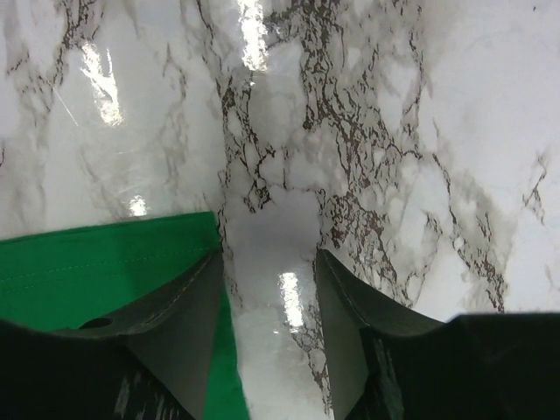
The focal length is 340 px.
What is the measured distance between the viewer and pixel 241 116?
0.137 metres

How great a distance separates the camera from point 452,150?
0.493 ft

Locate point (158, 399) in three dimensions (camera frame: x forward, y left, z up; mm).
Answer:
(74, 27, -41)

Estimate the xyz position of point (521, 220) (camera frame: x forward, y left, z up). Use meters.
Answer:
(0.164, -0.115, -0.004)

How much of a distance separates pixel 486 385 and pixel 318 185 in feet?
0.396

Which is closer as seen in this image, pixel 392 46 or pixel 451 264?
pixel 392 46

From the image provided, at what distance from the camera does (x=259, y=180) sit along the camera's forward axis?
0.478ft

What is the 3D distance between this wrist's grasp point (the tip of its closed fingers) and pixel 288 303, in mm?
30

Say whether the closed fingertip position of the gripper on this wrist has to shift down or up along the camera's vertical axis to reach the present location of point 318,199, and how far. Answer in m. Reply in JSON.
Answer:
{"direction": "up", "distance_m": 0.025}

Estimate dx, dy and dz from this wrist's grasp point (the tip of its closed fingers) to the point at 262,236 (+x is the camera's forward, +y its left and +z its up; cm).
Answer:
(0.4, 0.3, 0.9)

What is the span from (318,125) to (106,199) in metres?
0.093

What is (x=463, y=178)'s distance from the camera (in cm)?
15.5

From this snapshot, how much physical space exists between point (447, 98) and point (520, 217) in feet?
0.231

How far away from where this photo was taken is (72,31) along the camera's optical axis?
123 millimetres

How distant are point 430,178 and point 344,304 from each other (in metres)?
0.092

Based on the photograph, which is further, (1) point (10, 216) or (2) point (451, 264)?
(2) point (451, 264)

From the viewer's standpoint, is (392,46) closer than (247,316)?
Yes

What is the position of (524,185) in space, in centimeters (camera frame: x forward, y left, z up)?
(15.9, -11.3, 1.2)

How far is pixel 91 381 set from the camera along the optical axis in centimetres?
5.4

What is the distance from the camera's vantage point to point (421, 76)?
0.459ft

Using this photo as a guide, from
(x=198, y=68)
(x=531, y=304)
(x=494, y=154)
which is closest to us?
(x=198, y=68)

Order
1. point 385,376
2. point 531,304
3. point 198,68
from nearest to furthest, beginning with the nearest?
point 385,376 < point 198,68 < point 531,304

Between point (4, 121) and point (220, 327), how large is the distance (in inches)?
4.81

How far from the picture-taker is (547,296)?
0.586 feet

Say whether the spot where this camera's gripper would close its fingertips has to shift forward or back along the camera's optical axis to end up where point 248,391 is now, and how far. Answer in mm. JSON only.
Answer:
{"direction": "forward", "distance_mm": 28}

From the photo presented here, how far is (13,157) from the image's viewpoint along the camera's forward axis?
13.4 centimetres

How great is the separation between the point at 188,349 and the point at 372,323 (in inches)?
2.07
